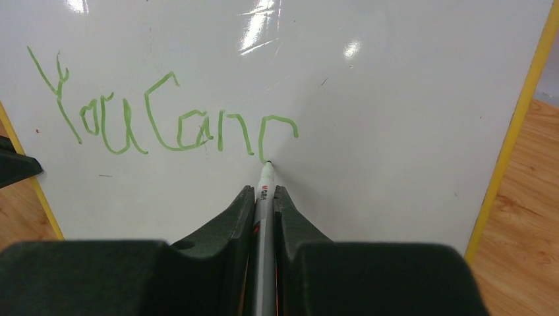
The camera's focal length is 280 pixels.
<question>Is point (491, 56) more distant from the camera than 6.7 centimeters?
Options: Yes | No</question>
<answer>Yes</answer>
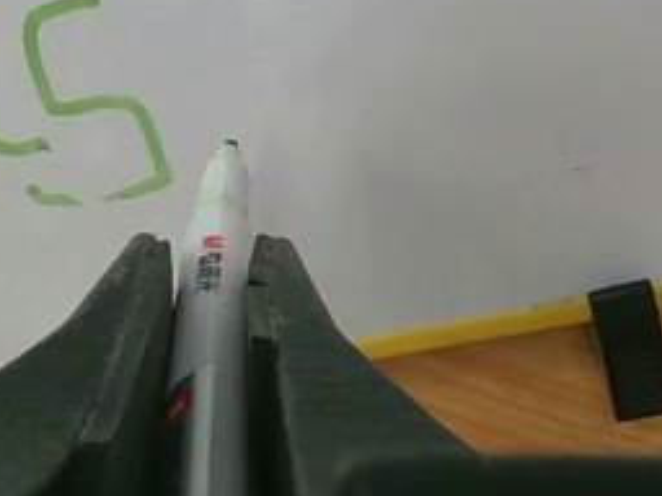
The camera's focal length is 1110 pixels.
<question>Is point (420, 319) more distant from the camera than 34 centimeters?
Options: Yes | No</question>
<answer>No</answer>
